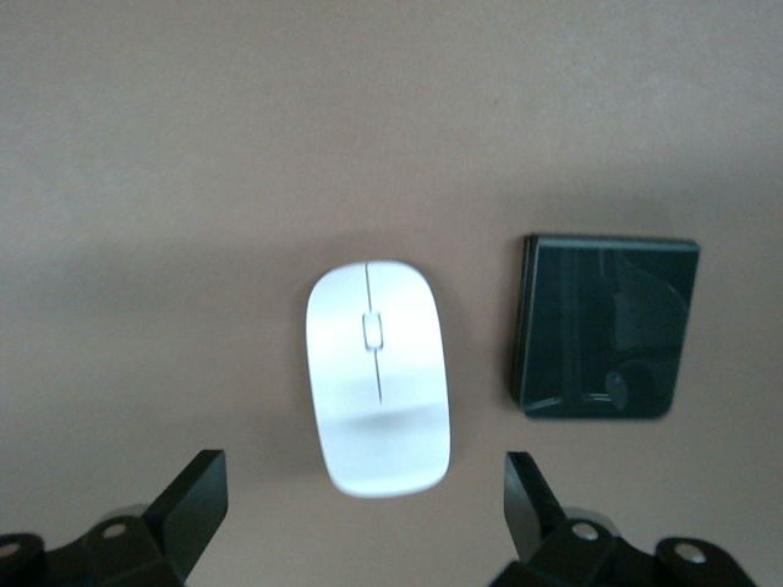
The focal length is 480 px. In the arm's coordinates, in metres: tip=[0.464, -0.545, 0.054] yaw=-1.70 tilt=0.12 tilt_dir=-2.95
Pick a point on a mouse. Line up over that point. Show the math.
Mouse: at (376, 363)
Spot straight below the gripper: (367, 422)
Offset right in the picture ≈ 0.005 m
Offset up in the picture ≈ 0.027 m
Picture right, in the arm's axes = (cos(yaw), sin(yaw)) = (cos(-1.70), sin(-1.70)) = (-0.129, -0.992)
Picture up, in the arm's axes = (-sin(yaw), cos(yaw)) = (0.992, -0.129)
Move = offset right · picture right + offset up · picture up = 0.005 · (-0.129, -0.992) + 0.027 · (0.992, -0.129) = (0.026, -0.008) m
New position = tip + move = (0.464, -0.545) + (0.026, -0.008) = (0.490, -0.553) m
Length of the move = √(0.026² + (-0.008)²) = 0.027 m
Lined up already (within 0.02 m)? 0.027 ≥ 0.02, so no
